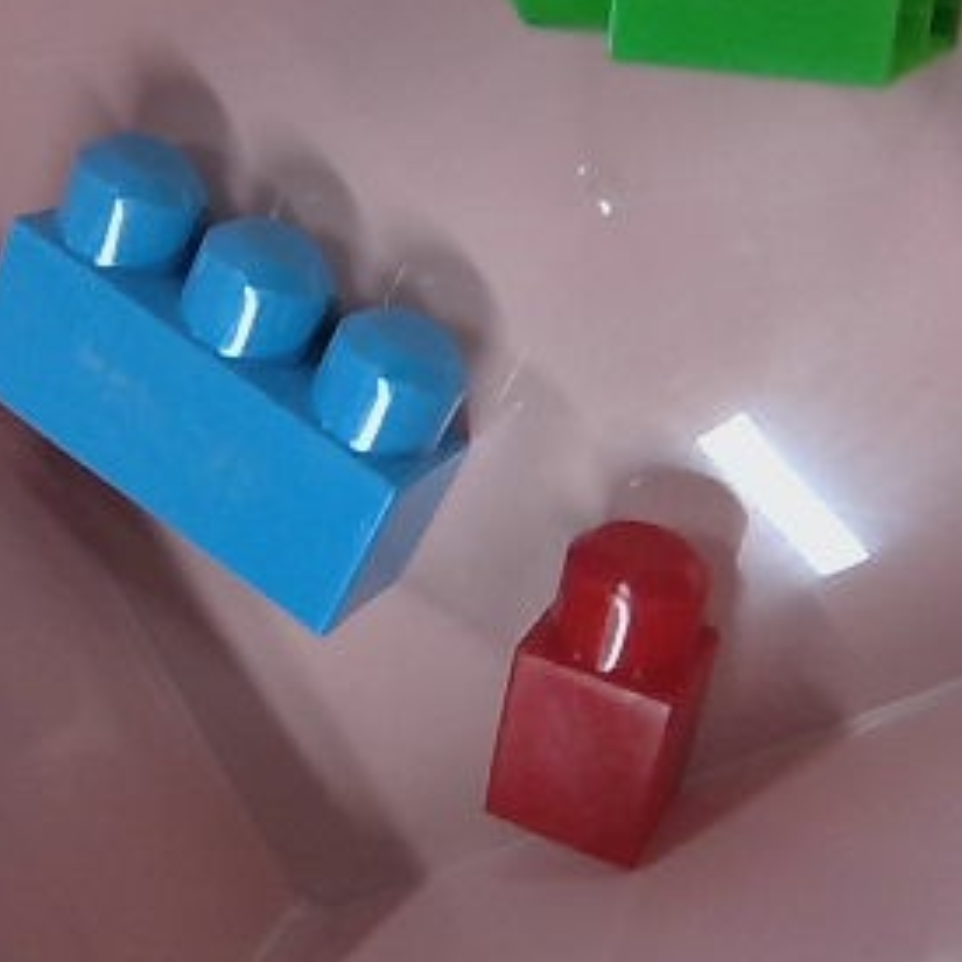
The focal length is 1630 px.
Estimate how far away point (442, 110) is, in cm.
30.6
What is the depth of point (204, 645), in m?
0.37
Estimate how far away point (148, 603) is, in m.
0.38
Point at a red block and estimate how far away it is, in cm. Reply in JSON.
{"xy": [613, 669], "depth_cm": 29.3}
